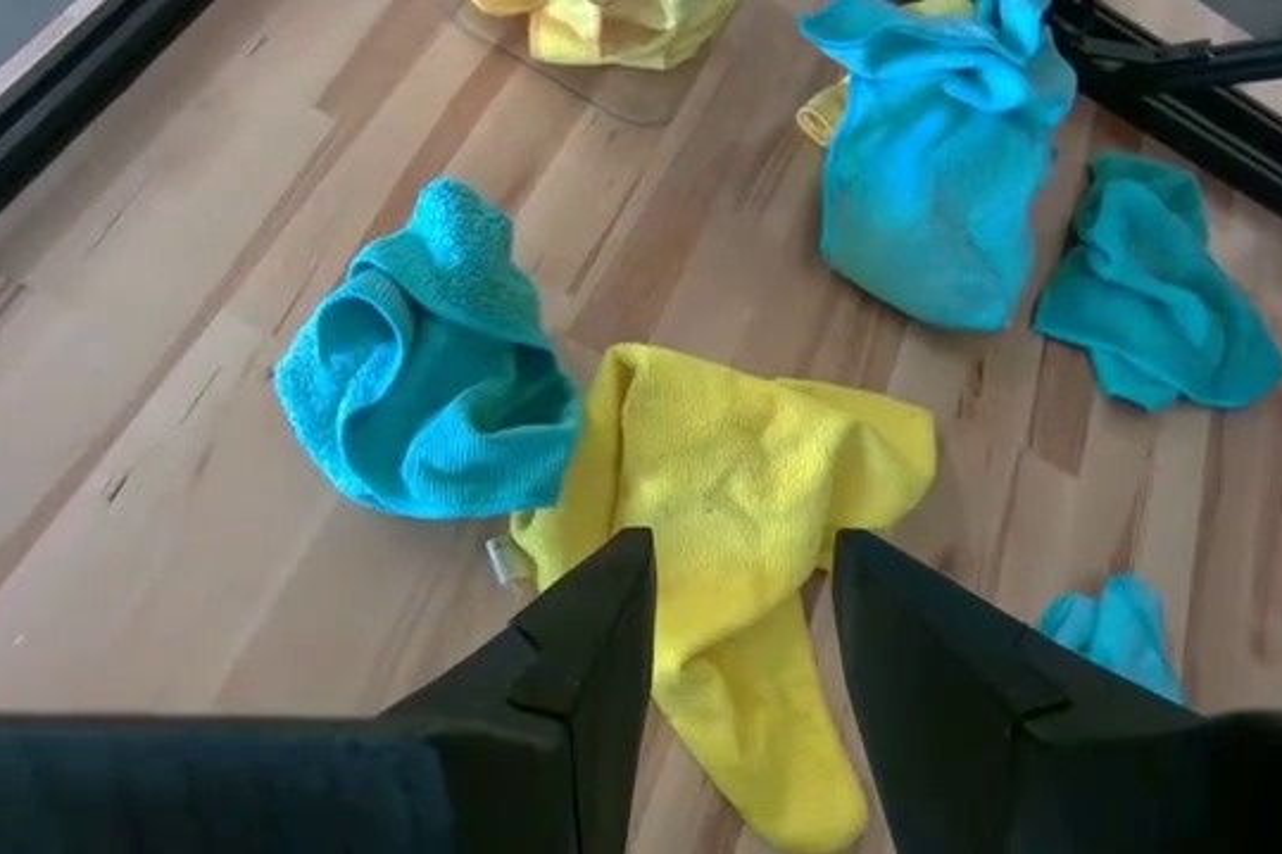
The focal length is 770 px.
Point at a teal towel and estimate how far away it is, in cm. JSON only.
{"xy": [426, 393], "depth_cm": 30.2}
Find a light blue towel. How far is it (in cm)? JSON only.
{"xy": [959, 96], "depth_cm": 44.4}
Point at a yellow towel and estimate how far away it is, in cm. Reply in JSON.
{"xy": [743, 462], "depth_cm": 34.5}
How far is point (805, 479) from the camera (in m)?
0.350
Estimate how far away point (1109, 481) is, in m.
0.466
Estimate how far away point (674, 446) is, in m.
0.337
